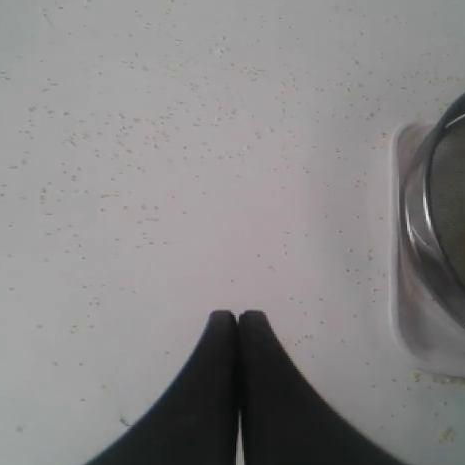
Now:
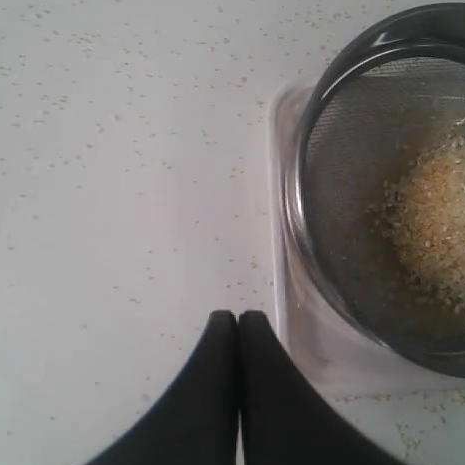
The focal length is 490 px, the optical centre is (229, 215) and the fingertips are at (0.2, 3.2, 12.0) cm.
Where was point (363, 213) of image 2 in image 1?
out of view
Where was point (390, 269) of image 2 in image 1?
out of view
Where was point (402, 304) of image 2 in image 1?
out of view
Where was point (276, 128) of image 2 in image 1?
[397, 154]
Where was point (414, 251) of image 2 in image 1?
out of view
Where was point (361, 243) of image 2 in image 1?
[464, 252]
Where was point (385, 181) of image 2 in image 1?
out of view
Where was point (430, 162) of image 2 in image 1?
out of view
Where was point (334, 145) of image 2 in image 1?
[444, 172]
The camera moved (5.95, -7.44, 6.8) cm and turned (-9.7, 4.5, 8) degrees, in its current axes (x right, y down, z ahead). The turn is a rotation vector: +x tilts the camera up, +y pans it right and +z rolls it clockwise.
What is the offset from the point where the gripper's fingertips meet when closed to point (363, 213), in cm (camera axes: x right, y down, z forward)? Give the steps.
Match in image 1: out of view, so can't triangulate
Estimated depth ~ 30.7 cm
Right of the camera = (x - centre x) * depth / focal length = (363 - 229) * 30.7 / 490 = 8.4 cm
Down from the camera = (y - centre y) * depth / focal length = (213 - 215) * 30.7 / 490 = -0.1 cm
From the fingertips = (right, down, depth) - fingertips = (8.4, -0.1, 30.7) - (0.2, 3.2, 12.0) = (8.2, -3.3, 18.7) cm
Would the fingertips close on that exact spot? no
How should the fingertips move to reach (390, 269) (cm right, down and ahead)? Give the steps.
Match in image 1: out of view, so can't triangulate
Estimated depth ~ 30.1 cm
Right of the camera = (x - centre x) * depth / focal length = (390 - 229) * 30.1 / 490 = 9.9 cm
Down from the camera = (y - centre y) * depth / focal length = (269 - 215) * 30.1 / 490 = 3.3 cm
From the fingertips = (right, down, depth) - fingertips = (9.9, 3.3, 30.1) - (0.2, 3.2, 12.0) = (9.7, 0.1, 18.1) cm
Would the fingertips close on that exact spot? no
